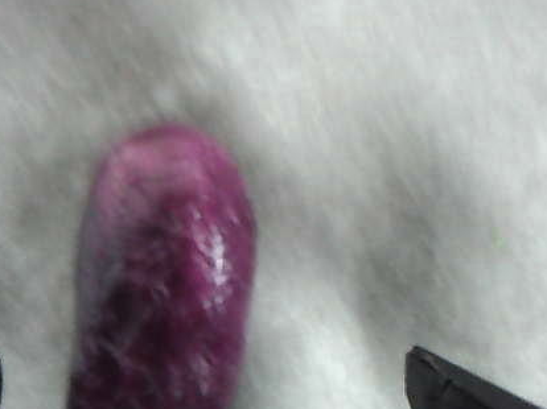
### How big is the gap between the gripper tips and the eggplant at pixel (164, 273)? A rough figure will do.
0.02 m

